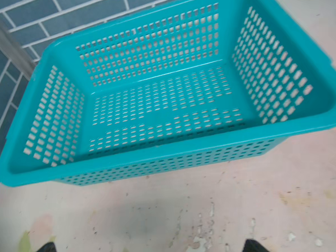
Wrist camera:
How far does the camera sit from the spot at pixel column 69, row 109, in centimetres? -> 32.4 cm
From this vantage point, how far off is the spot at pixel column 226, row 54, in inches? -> 14.7 in
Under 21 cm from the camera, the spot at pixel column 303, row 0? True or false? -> false
